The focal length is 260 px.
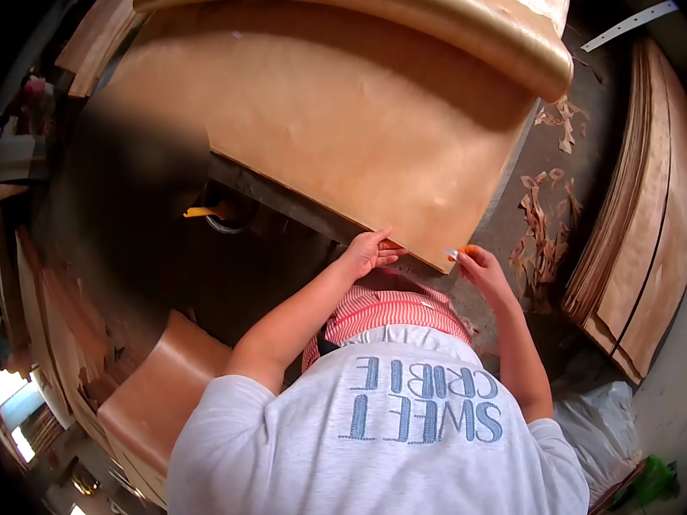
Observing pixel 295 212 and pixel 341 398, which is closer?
pixel 341 398

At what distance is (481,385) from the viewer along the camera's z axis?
0.205 metres

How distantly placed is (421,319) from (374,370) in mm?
196

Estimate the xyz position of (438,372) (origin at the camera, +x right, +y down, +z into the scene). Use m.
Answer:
(0.089, 0.110, 0.223)

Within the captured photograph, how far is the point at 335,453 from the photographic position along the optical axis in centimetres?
15.3

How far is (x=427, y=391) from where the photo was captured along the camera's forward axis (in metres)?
0.204

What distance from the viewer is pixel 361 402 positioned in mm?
190

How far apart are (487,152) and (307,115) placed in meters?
0.390

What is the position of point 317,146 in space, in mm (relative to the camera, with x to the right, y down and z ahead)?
(-55, -221, 491)

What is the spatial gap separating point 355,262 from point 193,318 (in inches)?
57.12

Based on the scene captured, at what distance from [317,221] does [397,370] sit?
1.220 ft

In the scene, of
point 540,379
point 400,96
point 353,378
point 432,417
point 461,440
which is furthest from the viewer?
point 400,96

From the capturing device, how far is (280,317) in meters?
0.360

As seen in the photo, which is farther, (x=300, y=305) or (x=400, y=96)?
(x=400, y=96)

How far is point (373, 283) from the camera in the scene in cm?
63.4

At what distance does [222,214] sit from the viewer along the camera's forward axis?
61.4cm

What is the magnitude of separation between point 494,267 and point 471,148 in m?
0.265

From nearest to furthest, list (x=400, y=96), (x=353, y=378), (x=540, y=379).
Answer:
(x=353, y=378) → (x=540, y=379) → (x=400, y=96)

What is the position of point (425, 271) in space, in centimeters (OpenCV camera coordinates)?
(17.3, 3.0, 54.3)

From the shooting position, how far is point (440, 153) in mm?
477

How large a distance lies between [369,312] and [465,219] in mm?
285

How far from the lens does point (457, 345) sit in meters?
0.328
